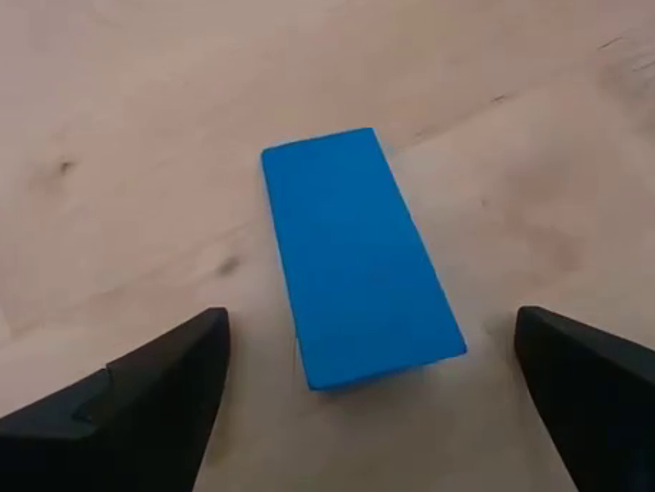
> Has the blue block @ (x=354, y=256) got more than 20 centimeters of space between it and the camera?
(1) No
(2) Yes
1
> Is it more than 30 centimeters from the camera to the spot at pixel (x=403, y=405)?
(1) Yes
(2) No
2
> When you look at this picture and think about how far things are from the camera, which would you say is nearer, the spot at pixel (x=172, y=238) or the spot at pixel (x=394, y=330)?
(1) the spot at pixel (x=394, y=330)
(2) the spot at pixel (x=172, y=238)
1
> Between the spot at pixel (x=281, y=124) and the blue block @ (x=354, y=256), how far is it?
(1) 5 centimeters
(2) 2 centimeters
1
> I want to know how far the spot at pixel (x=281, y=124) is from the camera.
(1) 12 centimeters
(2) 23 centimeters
1
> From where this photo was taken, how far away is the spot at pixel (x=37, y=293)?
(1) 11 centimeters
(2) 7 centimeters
1
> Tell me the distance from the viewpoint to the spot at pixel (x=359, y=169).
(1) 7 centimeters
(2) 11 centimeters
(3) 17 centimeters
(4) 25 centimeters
2
